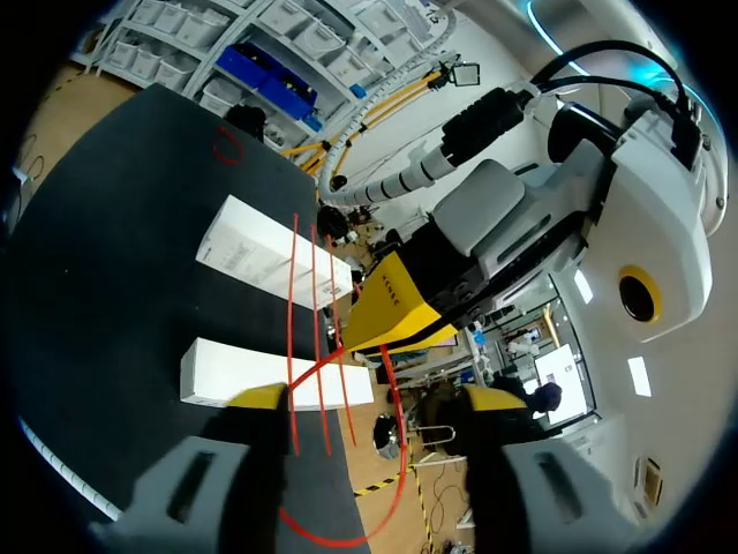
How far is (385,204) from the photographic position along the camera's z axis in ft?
10.061

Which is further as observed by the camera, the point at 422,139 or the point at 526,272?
the point at 422,139

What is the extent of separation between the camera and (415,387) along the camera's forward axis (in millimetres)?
2185

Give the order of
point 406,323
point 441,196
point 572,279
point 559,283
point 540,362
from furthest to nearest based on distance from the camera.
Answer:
point 559,283, point 572,279, point 441,196, point 540,362, point 406,323

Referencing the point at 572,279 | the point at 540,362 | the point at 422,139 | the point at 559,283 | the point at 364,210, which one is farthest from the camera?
the point at 559,283

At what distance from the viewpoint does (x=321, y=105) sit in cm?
172.4

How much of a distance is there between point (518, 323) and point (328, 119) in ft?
18.492

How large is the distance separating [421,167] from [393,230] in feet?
5.795

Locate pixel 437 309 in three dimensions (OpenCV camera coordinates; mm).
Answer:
(23, 10, 88)

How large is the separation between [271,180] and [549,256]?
0.657 meters

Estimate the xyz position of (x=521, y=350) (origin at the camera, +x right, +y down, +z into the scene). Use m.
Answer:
(1.729, 0.798, 2.417)

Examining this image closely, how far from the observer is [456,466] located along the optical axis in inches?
82.22

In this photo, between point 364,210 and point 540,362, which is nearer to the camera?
point 540,362

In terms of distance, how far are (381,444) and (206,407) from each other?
1574mm

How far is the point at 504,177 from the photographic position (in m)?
0.064

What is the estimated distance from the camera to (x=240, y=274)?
372mm

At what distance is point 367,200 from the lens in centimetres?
10.3

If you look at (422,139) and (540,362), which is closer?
(540,362)

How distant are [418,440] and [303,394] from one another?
205.6 centimetres

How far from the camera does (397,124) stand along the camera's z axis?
210.8 cm

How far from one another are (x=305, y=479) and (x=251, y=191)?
0.607 metres

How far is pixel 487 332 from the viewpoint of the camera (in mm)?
5397

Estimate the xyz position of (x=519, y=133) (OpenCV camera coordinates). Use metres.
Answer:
(1.847, -1.909, 2.272)
